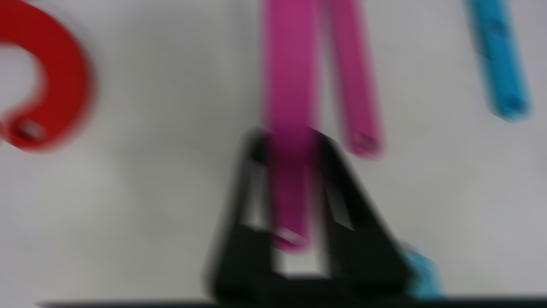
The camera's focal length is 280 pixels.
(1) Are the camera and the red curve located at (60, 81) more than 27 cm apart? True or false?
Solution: False
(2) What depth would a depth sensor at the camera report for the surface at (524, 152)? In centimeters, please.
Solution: 18.5 cm from the camera.
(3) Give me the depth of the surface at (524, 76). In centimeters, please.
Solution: 18.5 cm from the camera.
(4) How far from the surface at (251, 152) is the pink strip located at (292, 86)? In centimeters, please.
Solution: It comes to 3.1 cm.
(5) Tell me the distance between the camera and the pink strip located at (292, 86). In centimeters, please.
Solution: It's about 10.5 cm away.
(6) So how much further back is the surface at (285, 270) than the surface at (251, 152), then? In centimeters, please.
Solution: 4.1 cm.
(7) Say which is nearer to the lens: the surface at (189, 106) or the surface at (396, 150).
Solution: Pretty sure it's the surface at (189, 106).
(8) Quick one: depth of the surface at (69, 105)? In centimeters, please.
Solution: Around 12.5 cm.
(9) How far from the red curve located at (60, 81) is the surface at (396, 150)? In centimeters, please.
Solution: Looks like 18.0 cm.
